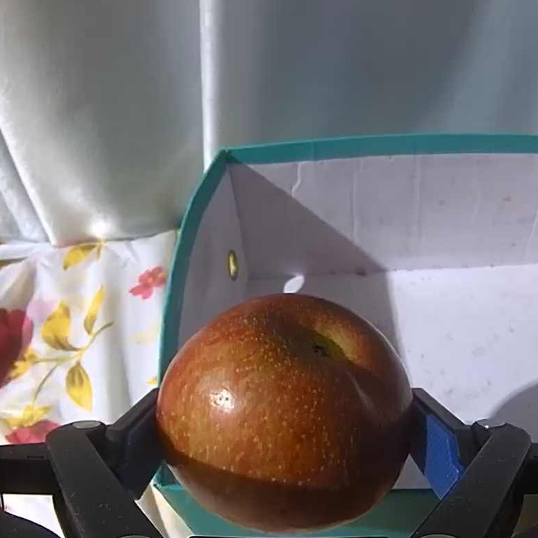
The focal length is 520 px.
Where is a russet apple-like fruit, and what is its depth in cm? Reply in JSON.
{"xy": [285, 404], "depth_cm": 10.2}
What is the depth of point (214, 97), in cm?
32.4
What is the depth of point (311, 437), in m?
0.100
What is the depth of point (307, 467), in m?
0.100
